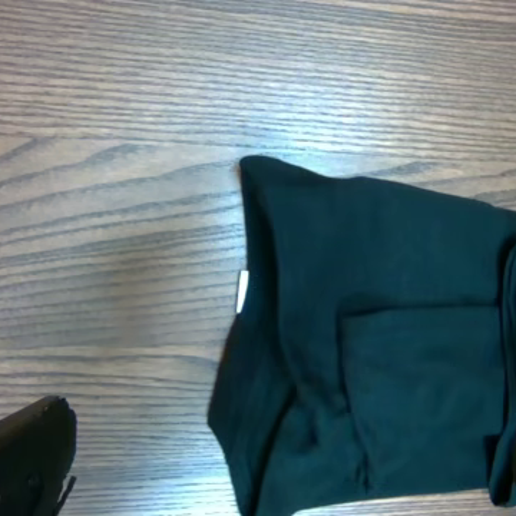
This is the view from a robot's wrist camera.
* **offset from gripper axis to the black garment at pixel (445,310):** 94 mm to the right / 89 mm down
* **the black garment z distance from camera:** 299 mm
